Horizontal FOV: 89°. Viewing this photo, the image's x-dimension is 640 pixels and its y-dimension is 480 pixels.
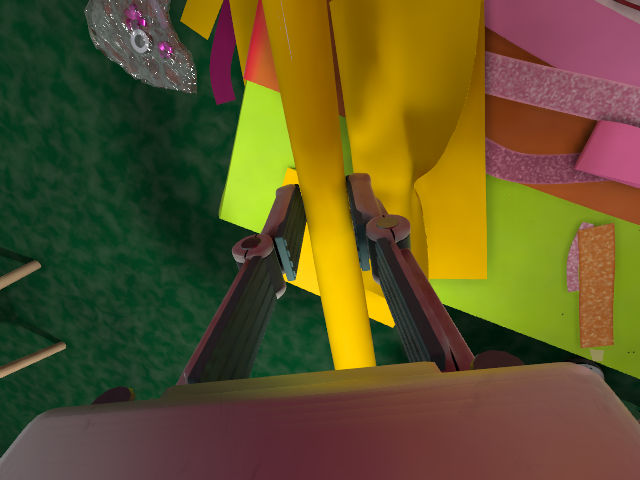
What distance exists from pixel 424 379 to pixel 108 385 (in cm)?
140.5

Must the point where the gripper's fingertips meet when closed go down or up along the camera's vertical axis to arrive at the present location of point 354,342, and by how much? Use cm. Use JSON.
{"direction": "down", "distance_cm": 7.7}

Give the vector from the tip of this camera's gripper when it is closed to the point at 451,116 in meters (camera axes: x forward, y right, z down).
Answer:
(0.002, 0.068, -0.052)

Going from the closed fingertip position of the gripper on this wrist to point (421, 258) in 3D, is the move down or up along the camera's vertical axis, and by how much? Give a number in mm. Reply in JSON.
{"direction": "down", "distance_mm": 26}

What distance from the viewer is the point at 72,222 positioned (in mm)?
896

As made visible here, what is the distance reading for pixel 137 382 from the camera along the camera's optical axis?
1.09 m

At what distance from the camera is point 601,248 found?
24.4 centimetres

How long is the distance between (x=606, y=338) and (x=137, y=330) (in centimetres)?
110.6

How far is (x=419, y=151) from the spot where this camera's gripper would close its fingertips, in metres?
0.08

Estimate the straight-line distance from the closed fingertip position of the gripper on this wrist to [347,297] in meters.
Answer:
0.05

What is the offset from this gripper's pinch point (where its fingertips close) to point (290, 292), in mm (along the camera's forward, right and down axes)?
(667, -79, 151)

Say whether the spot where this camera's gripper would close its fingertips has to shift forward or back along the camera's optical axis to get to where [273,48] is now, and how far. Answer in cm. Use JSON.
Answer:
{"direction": "back", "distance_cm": 2.0}

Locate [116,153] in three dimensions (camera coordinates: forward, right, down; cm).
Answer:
(79.0, -49.8, -21.2)

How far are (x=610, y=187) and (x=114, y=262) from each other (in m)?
1.05

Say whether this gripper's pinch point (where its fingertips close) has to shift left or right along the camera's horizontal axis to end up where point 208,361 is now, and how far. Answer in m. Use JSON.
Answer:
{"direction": "left", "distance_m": 0.032}

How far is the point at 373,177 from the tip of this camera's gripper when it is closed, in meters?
0.08

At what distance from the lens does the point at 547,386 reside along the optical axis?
4.5 centimetres

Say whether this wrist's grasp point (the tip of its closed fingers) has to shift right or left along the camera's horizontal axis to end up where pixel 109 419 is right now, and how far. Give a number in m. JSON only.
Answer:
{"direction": "left", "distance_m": 0.038}

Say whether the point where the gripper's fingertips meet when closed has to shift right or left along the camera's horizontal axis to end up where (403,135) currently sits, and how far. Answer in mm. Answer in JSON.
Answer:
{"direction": "right", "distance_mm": 53}

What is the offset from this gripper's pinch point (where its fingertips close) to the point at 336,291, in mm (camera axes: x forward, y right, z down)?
(14, 7, 44)
